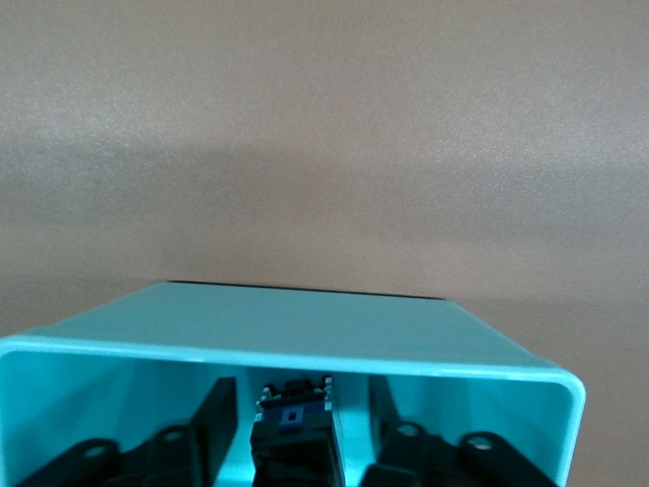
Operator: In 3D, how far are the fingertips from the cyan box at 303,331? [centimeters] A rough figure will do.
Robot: 7
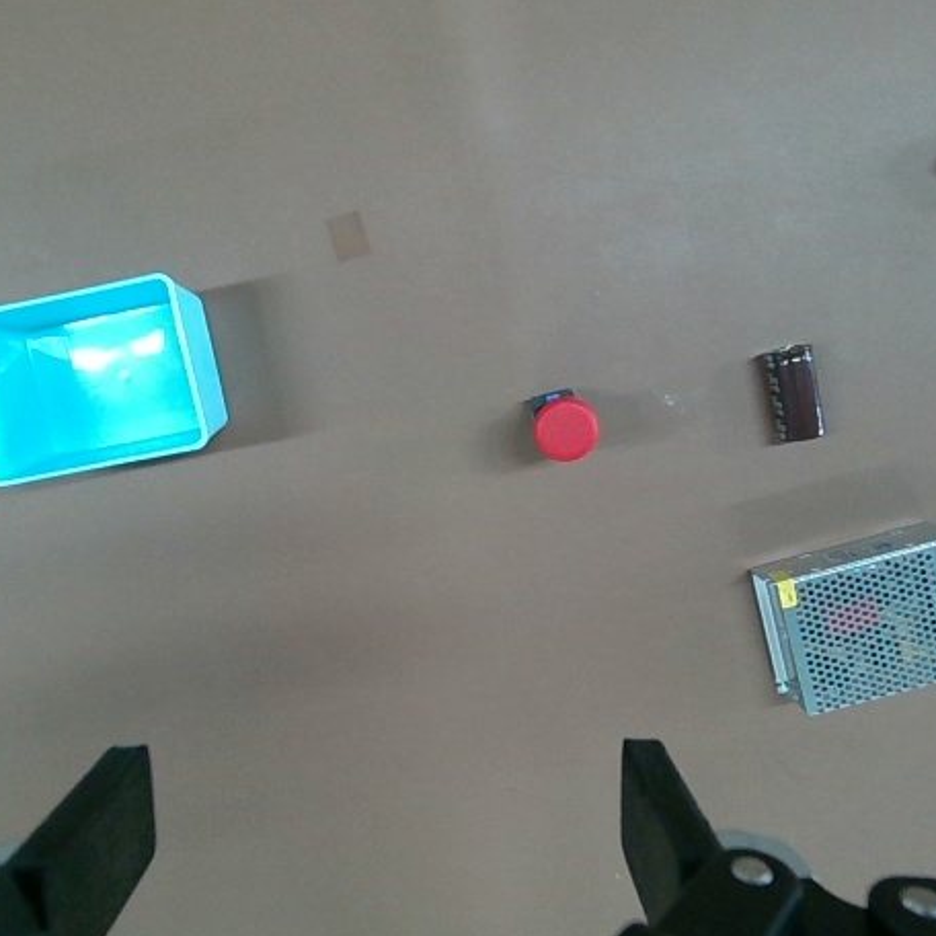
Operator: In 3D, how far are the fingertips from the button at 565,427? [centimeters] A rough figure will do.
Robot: 34
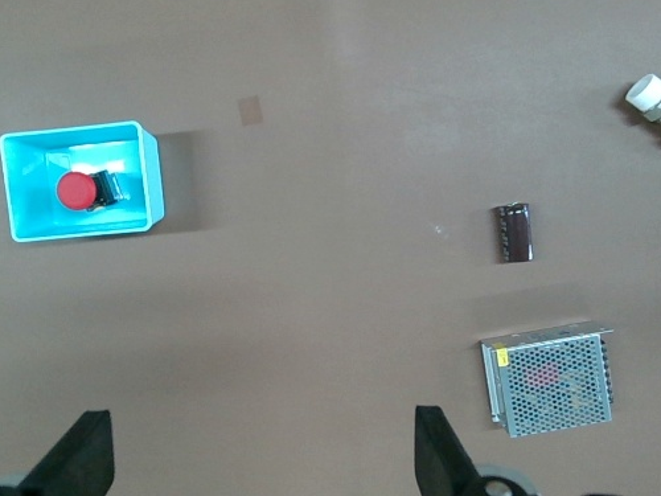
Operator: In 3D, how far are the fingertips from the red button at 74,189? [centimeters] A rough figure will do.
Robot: 41
